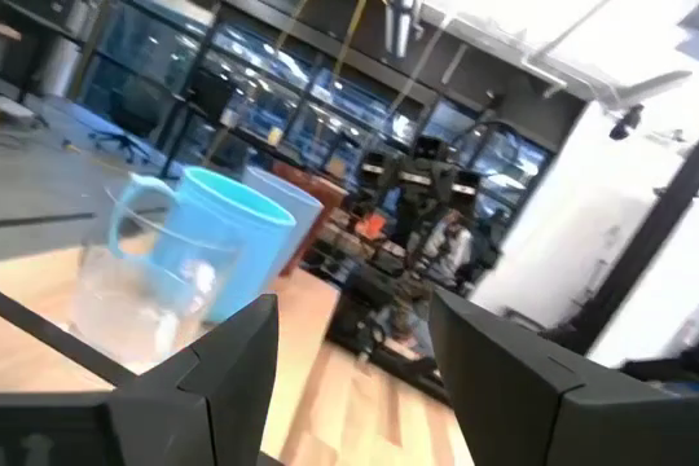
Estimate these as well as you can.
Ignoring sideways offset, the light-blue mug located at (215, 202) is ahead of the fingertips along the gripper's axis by 15.5 cm.
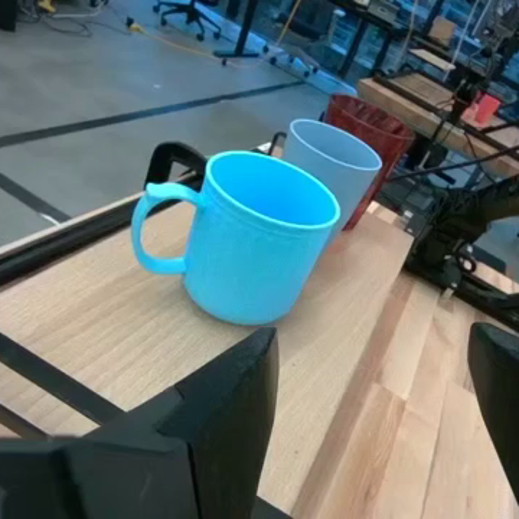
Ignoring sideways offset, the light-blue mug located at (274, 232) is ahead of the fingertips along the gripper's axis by 15.7 cm.
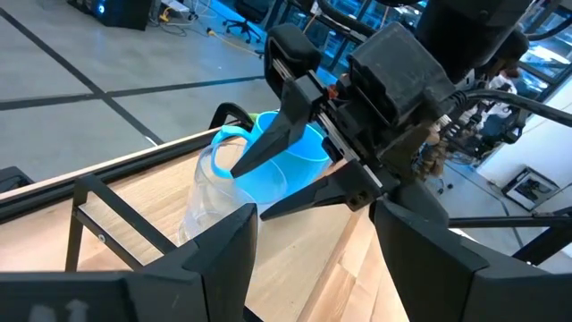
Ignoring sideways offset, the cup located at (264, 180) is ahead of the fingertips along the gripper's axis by 16.2 cm.
